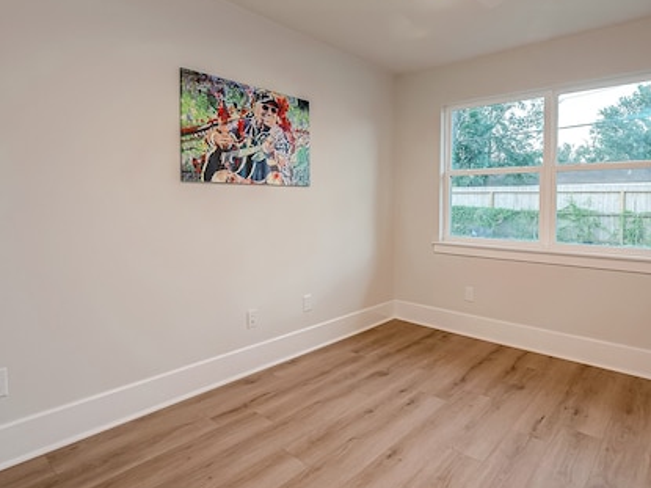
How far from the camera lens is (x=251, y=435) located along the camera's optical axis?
214 centimetres

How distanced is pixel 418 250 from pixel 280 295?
5.15 feet

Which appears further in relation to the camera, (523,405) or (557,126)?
(557,126)

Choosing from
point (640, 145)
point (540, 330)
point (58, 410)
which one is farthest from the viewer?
point (540, 330)

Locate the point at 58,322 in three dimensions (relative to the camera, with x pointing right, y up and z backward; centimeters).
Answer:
(-128, -37, -206)

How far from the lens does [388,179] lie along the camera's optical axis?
3936 mm

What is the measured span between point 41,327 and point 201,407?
0.94 metres

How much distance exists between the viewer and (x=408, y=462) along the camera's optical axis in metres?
1.90

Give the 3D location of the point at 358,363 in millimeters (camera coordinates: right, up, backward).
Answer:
(261, -866, -3000)

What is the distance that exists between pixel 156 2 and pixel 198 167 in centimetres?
95

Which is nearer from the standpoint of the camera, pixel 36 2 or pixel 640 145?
pixel 36 2

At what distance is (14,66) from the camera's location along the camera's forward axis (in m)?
1.81

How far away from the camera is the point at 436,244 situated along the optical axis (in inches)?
147

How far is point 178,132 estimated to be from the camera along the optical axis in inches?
92.6

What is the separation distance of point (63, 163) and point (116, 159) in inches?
9.5

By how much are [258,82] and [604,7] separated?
2.35m

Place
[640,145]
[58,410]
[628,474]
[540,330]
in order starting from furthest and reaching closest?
[540,330] > [640,145] > [58,410] > [628,474]

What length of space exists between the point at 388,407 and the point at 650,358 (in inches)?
74.0

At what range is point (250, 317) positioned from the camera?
284cm

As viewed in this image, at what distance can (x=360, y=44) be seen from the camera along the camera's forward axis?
3.13 meters

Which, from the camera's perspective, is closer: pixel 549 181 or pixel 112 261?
pixel 112 261

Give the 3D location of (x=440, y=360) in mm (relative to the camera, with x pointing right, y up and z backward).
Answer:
(886, -867, -3033)

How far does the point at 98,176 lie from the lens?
2.09 m
